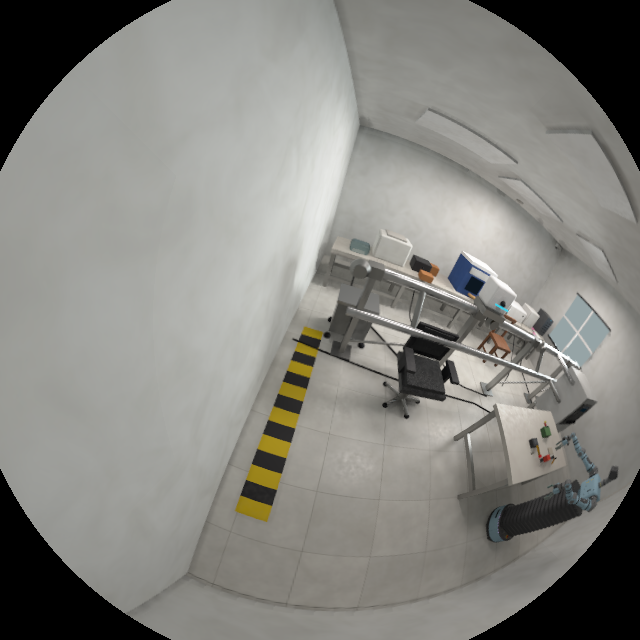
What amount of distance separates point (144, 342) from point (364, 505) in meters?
2.062

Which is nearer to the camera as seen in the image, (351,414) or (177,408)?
(177,408)

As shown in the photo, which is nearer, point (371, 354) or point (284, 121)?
point (284, 121)

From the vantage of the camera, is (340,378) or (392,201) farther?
(392,201)

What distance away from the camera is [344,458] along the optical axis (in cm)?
172.0

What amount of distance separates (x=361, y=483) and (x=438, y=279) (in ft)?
11.858

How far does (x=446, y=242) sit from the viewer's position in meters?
4.109

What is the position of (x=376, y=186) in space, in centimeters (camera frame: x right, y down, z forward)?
(118.9, -280.9, 375.5)

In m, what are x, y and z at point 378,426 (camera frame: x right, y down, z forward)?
(0.634, 1.154, 2.046)

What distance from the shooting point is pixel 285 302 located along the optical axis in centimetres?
218.1

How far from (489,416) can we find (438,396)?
0.695 m

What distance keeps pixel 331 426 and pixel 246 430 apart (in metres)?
0.840

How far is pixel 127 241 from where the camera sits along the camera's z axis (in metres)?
0.284

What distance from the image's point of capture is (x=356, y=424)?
202.6 cm

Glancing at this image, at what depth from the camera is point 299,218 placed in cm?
159.9

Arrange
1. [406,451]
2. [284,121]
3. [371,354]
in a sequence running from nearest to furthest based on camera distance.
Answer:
[284,121]
[406,451]
[371,354]

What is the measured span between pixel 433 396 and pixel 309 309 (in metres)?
2.161

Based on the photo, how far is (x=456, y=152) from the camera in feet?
7.705

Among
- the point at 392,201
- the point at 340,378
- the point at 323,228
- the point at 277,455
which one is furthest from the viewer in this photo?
the point at 392,201

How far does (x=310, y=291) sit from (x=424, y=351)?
86.20 inches

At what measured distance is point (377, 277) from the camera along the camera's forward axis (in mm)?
1949

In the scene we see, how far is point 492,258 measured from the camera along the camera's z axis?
3951 millimetres

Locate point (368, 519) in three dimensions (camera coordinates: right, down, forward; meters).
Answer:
(0.432, 1.777, 1.264)
